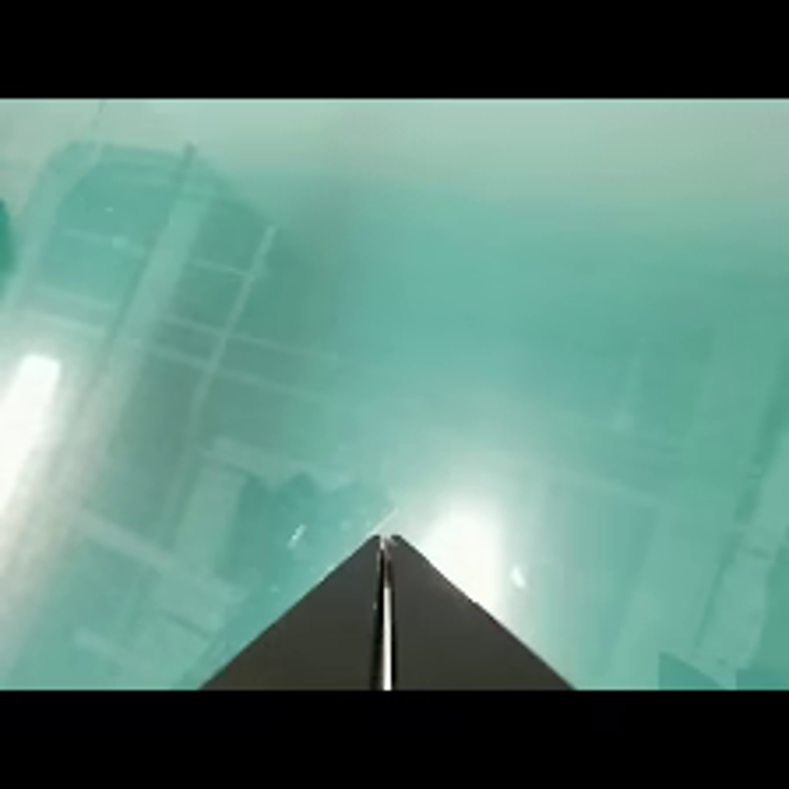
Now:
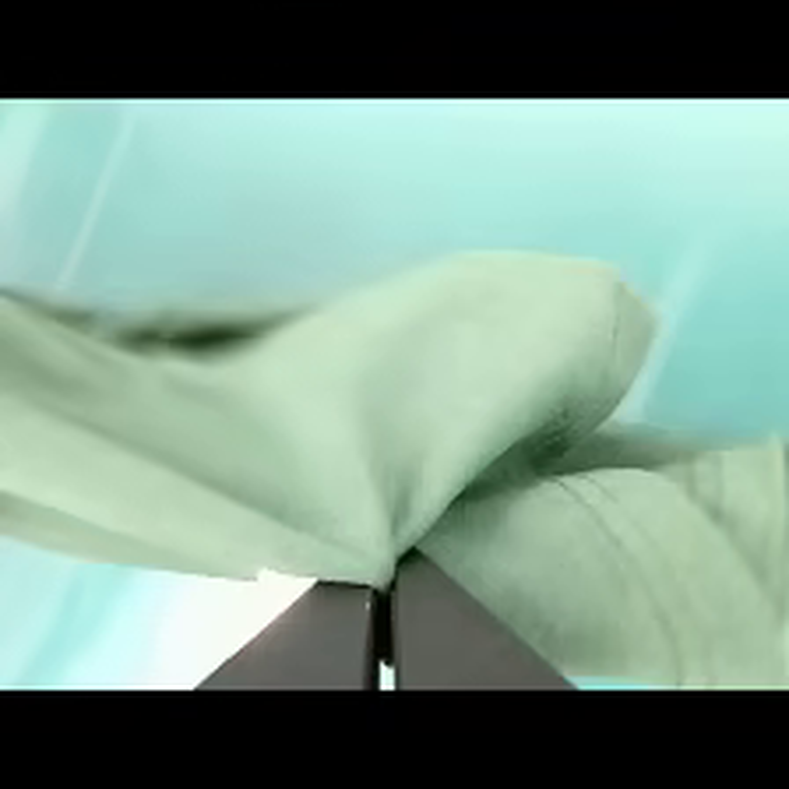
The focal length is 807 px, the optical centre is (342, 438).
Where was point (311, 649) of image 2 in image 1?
on the gripper
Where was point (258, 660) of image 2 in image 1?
on the gripper
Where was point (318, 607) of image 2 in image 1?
on the gripper
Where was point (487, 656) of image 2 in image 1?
on the gripper
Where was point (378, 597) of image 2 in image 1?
on the gripper
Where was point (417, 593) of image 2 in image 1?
on the gripper
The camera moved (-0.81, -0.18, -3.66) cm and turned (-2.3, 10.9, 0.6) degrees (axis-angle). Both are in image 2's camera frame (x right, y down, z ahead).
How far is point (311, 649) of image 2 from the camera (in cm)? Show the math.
Same point in image 1: it moves with the camera, so can't triangulate
Depth ≈ 11.5 cm
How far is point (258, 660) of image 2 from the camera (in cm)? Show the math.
Same point in image 1: it moves with the camera, so can't triangulate
Depth ≈ 11.1 cm
